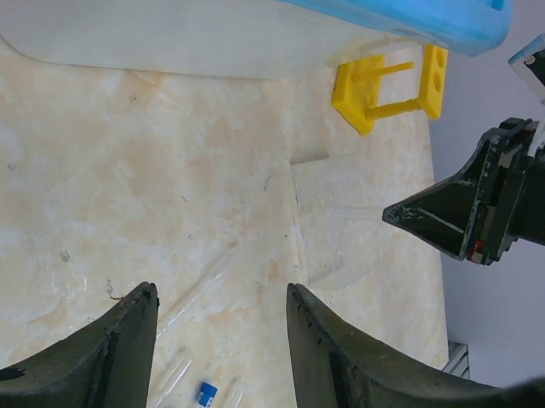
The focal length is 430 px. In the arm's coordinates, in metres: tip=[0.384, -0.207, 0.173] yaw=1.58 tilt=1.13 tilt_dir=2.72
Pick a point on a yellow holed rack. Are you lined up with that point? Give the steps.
Yellow holed rack: at (358, 73)
Going straight down, the gripper lands at: (54, 285)
Gap right in the picture ≈ 0.336 m
Gap up in the picture ≈ 0.242 m
Picture right, in the arm's axes = (cos(yaw), sin(yaw)) = (cos(1.58), sin(1.58)) = (-0.009, 1.000)
Picture up, in the arm's axes = (-sin(yaw), cos(yaw)) = (-1.000, -0.009)
Move = gap right * picture right + gap up * picture up = 0.336 * (-0.009, 1.000) + 0.242 * (-1.000, -0.009) = (-0.245, 0.334) m
Goal = tip + move = (0.384, -0.207) + (-0.245, 0.334) = (0.139, 0.127) m
Distance to move = sqrt((-0.245)^2 + 0.334^2) = 0.414 m
Lined up (within 0.02 m)? 0.414 >= 0.02, so no
